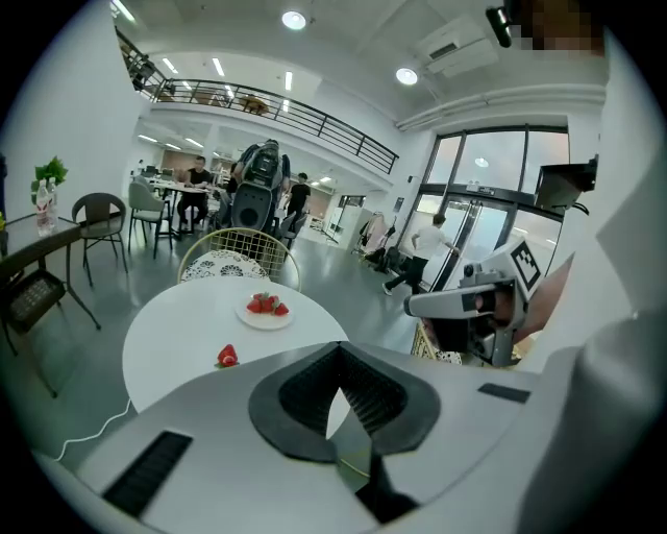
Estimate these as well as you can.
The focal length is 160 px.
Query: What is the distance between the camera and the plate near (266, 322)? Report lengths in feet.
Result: 1.1ft
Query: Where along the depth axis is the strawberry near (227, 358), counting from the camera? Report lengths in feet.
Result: 0.7ft
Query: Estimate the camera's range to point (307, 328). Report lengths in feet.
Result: 1.3ft
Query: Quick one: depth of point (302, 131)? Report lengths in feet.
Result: 10.8ft
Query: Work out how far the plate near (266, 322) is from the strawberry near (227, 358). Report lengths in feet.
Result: 0.4ft
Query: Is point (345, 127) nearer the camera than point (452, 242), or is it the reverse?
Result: point (452, 242)
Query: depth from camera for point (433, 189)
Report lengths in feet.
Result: 11.6ft
